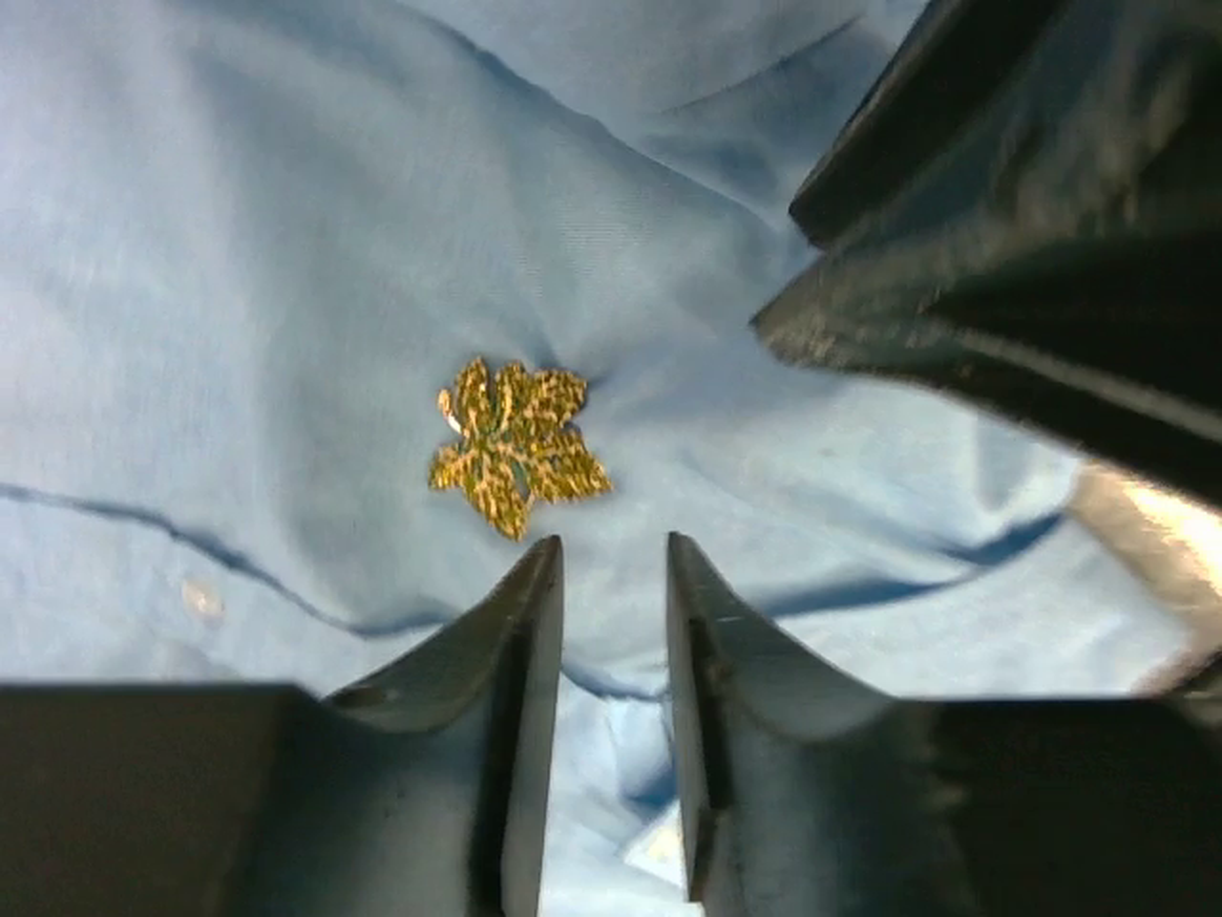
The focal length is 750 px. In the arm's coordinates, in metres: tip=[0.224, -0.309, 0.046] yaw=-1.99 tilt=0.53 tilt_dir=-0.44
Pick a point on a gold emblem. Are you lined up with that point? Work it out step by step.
Gold emblem: at (514, 451)
Going straight down, the gripper lands at: (613, 490)
Gap right in the picture ≈ -0.023 m
Gap up in the picture ≈ 0.010 m
Picture right, in the arm's axes = (cos(yaw), sin(yaw)) = (cos(-1.99), sin(-1.99)) = (-0.407, -0.913)
Picture up, in the arm's axes = (-sin(yaw), cos(yaw)) = (0.913, -0.407)
Move = gap right × picture right + gap up × picture up = -0.023 × (-0.407, -0.913) + 0.010 × (0.913, -0.407) = (0.018, 0.017) m
New position = tip + move = (0.224, -0.309) + (0.018, 0.017) = (0.242, -0.292) m
Length of the move = √(0.018² + 0.017²) = 0.025 m
Lined up (within 0.02 m)? 0.025 ≥ 0.02, so no
